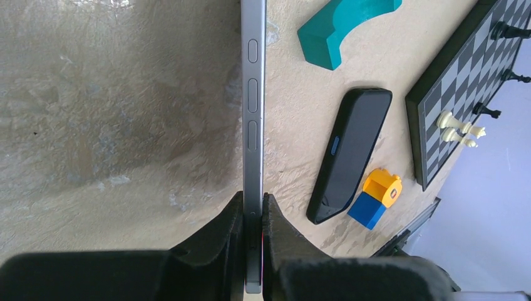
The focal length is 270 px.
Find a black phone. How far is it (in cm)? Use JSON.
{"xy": [366, 103], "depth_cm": 24.3}
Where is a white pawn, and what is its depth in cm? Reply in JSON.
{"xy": [450, 136], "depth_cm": 43.2}
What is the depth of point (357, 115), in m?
0.24
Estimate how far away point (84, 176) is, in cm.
12.7
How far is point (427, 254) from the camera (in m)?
0.90
